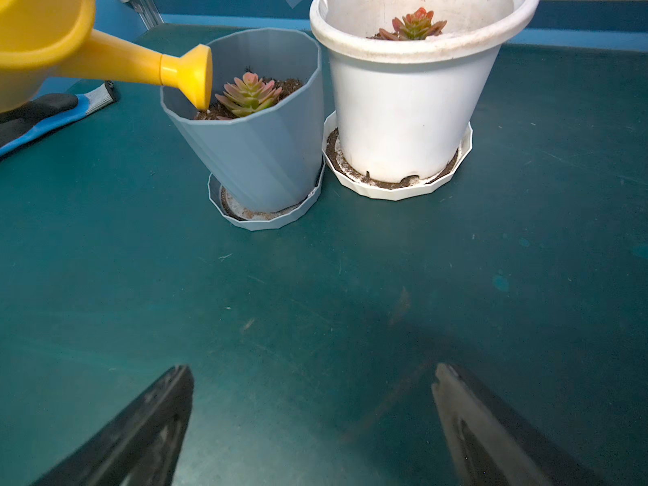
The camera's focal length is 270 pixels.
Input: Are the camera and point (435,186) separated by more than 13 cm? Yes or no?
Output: yes
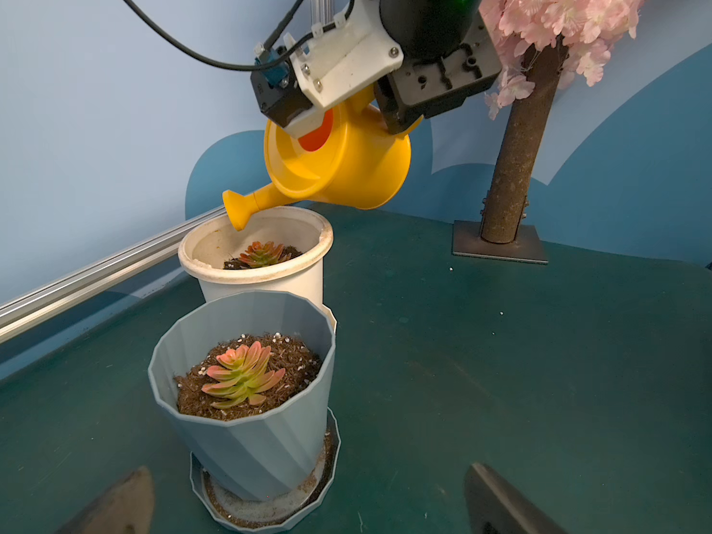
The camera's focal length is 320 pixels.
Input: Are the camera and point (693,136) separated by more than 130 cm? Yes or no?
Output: no
